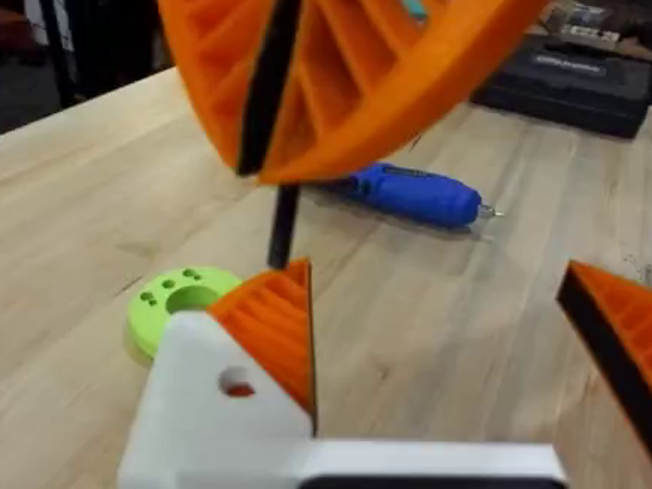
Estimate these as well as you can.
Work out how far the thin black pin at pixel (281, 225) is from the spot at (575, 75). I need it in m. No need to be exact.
They're about 0.83 m apart.

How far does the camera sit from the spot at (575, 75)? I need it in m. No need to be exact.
Roughly 0.83 m from the viewpoint.

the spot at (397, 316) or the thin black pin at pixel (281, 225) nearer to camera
The thin black pin at pixel (281, 225), by the look of it.

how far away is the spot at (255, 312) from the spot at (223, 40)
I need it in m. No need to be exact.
Just about 0.09 m.

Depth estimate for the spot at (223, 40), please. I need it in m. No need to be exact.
The spot at (223, 40) sits about 0.12 m away.

